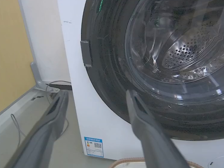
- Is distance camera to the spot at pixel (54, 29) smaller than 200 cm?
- Yes
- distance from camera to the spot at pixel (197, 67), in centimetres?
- 39.5 cm
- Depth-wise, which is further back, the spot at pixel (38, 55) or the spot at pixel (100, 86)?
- The spot at pixel (38, 55)
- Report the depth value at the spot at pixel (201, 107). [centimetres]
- 39.0 cm
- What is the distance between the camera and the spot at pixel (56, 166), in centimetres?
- 59.0 cm
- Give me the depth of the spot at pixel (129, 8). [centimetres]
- 31.0 cm
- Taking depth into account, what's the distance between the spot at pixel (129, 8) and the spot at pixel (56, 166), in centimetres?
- 63.7 cm
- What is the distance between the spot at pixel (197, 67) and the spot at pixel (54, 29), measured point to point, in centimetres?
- 85.6 cm
